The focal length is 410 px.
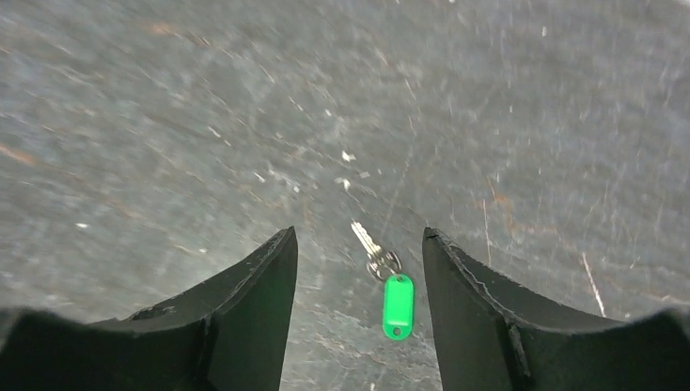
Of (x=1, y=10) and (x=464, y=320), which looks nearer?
(x=464, y=320)

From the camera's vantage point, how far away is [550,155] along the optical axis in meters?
0.346

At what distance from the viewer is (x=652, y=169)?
338mm

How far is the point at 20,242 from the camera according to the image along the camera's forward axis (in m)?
0.343

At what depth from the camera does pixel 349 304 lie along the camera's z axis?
1.036 ft

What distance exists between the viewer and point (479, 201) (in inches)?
13.23

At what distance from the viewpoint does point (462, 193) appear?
1.112 feet

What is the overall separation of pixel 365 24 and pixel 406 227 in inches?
8.11

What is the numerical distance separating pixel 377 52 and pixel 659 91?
0.872 feet

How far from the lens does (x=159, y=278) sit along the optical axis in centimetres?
32.8

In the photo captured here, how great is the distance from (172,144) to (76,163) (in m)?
0.084

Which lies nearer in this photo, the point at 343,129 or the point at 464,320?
the point at 464,320

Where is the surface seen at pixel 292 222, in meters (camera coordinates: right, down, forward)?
(-0.042, 0.022, 0.338)

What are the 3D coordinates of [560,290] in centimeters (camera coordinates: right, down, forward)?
(17.0, 7.5, 31.1)

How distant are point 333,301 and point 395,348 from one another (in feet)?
0.192

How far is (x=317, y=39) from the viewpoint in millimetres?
392

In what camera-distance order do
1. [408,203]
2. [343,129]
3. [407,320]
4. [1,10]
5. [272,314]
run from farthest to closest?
[1,10] > [343,129] > [408,203] > [407,320] > [272,314]

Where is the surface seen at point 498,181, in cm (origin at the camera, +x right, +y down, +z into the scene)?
(13.1, -1.2, 34.1)

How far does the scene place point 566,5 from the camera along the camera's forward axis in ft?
1.293

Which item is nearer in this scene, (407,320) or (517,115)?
(407,320)

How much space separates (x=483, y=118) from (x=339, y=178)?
0.140 m

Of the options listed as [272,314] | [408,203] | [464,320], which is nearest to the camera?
[464,320]

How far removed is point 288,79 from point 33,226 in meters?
0.247
